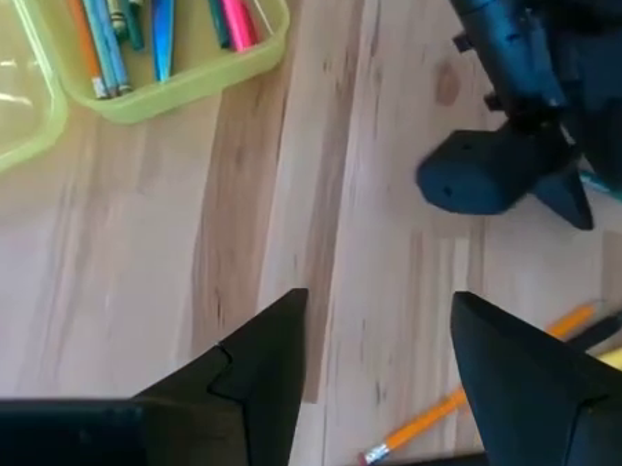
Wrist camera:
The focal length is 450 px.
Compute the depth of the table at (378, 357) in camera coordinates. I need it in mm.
Somewhere near 276 millimeters.

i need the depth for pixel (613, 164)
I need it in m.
I'd estimate 0.263 meters.

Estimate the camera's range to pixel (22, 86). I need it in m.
It's roughly 0.308 meters from the lens.

